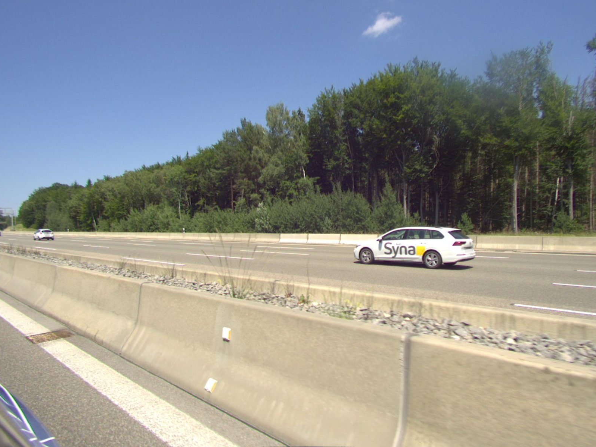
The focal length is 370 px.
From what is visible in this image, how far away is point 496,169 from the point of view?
54584mm

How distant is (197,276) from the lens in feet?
38.2

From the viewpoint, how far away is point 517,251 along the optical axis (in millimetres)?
10882

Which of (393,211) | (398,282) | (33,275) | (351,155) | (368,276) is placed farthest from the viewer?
(351,155)

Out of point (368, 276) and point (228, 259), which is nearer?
point (368, 276)

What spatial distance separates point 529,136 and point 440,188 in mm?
16468

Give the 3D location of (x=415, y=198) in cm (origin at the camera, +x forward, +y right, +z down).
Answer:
(6784, 2163, -443)

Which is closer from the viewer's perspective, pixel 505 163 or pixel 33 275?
pixel 33 275

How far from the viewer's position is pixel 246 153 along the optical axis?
69259mm

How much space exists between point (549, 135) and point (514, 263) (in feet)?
138

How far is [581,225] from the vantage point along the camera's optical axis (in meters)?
38.8

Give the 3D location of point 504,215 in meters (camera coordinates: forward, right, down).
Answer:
(59.12, 33.52, -1.22)

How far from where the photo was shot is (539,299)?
7246mm

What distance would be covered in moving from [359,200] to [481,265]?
37.7m

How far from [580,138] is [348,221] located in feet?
93.9

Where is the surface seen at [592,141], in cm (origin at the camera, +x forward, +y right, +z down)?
(4995, 4079, -1102)

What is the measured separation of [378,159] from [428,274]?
55079 mm

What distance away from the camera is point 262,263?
52.4ft

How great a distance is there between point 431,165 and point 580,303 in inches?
2099

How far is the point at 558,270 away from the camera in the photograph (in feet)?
39.5

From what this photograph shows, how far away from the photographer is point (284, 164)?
67203mm

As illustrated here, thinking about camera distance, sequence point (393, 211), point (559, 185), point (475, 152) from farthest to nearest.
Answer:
1. point (475, 152)
2. point (559, 185)
3. point (393, 211)

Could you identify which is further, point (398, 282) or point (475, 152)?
point (475, 152)
